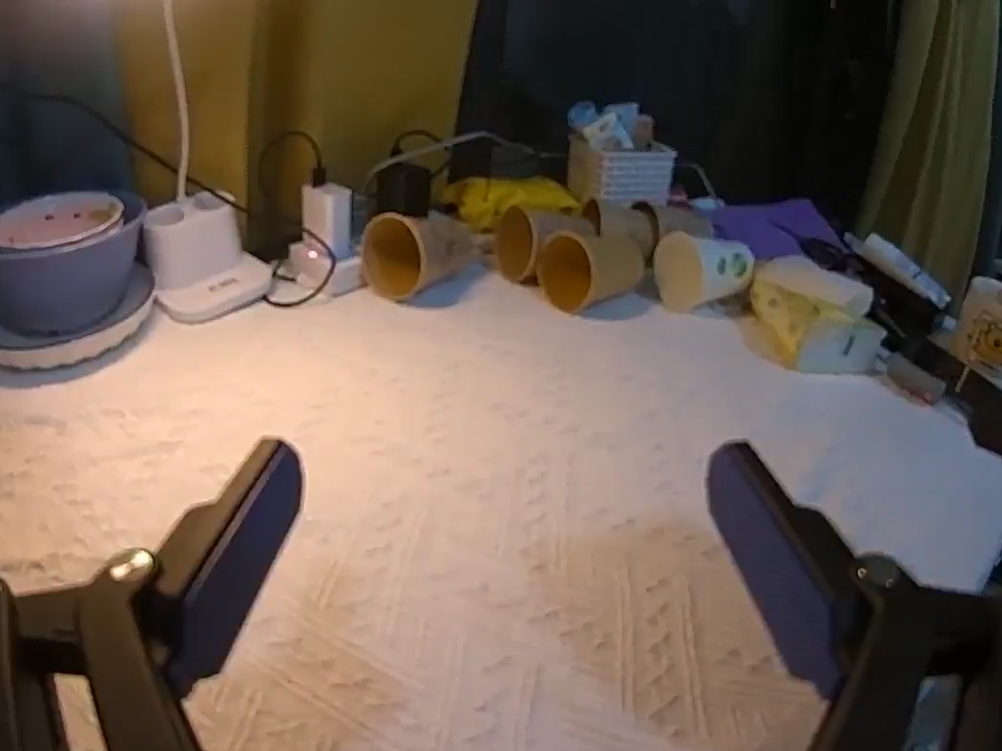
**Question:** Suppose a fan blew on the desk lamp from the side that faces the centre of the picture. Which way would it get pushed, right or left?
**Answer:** left

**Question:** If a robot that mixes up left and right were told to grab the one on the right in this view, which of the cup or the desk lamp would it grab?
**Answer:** the desk lamp

